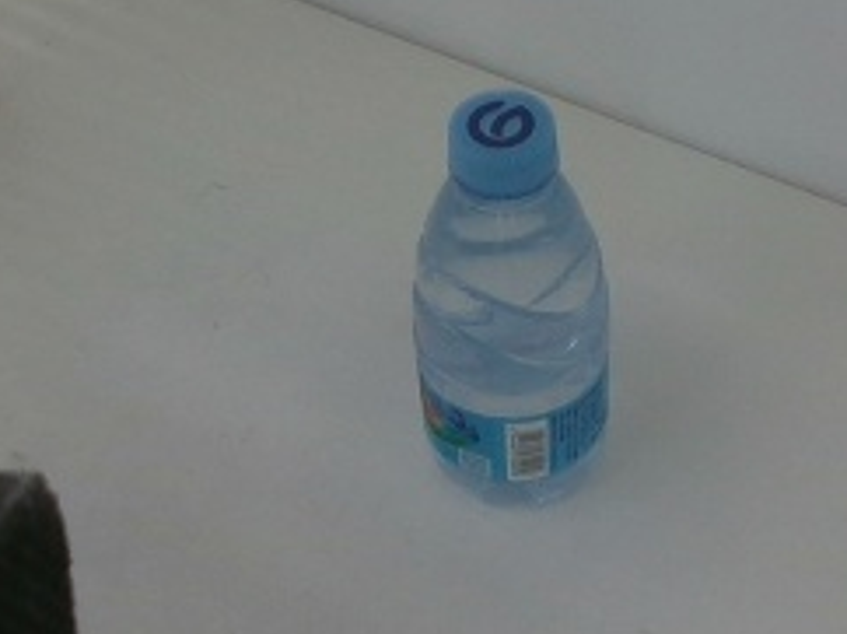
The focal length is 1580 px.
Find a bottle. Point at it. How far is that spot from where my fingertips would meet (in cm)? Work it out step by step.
Where the fingertips would meet: pixel (540, 607), depth ≈ 11.9 cm
Bottle: pixel (509, 292), depth ≈ 47.7 cm
Ahead = object depth - fingertip depth = 47.7 - 11.9 = 35.8 cm
Right of the fingertips ≈ 1.3 cm
Down from the fingertips ≈ 0.2 cm
Total distance = √(ahead² + right² + down²) = √(35.8² + 1.3² + 0.2²) = 35.8 cm
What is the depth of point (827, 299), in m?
0.618
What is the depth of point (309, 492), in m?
0.562
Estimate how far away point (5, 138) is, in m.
0.693
